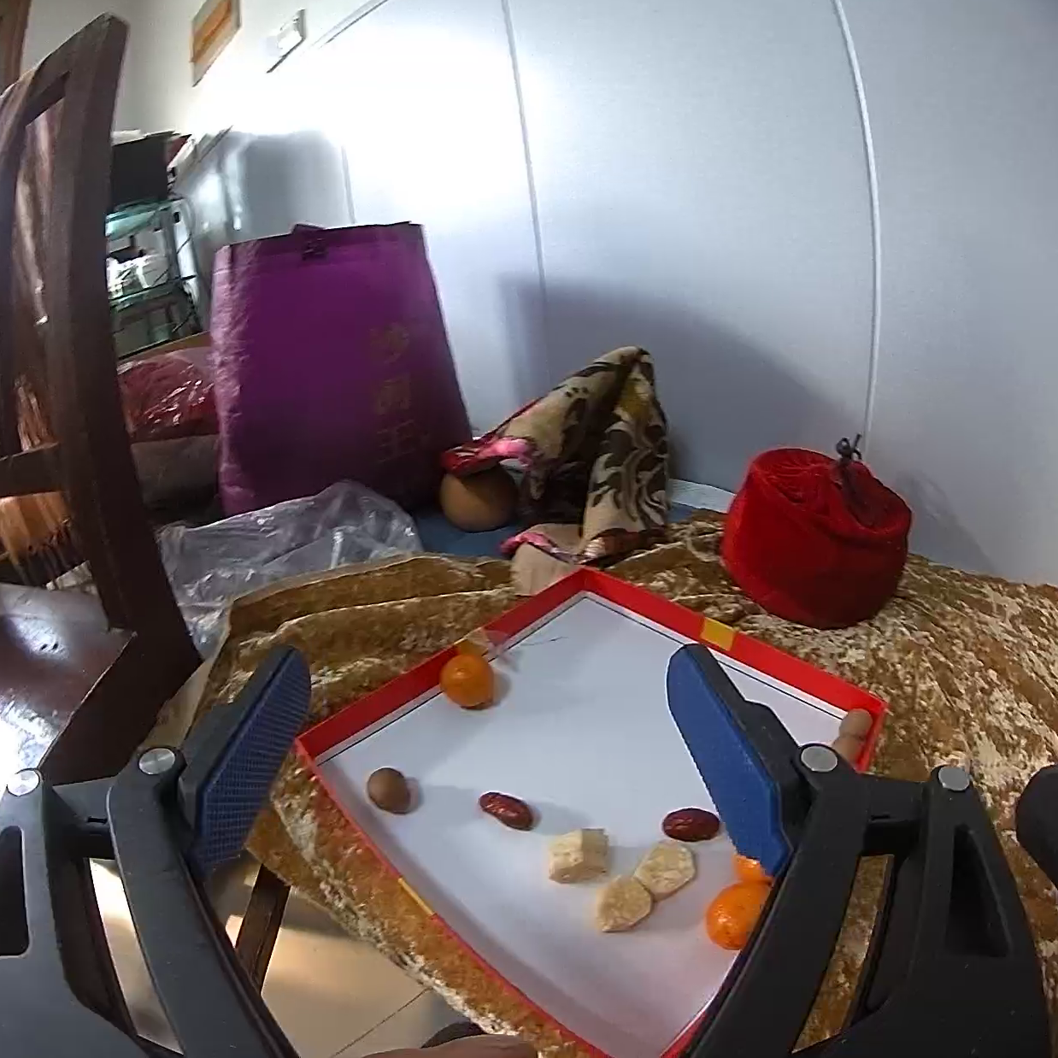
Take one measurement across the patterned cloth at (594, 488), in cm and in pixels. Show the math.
Actual span ~ 14.9 cm
Edge pixels: (540, 399), (632, 549)
Span in pixels = sqrt((632 - 540)**2 + (549 - 399)**2) = 176 px
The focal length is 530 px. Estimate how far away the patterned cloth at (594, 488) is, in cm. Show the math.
Depth = focal length * actual span / span in pixels = 530 * 14.9 / 176 = 44.9 cm
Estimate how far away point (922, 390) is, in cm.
35.2
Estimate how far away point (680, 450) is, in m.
0.57
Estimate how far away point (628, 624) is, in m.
0.39
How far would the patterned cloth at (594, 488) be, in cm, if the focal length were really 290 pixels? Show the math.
Depth = focal length * actual span / span in pixels = 290 * 14.9 / 176 = 24.6 cm
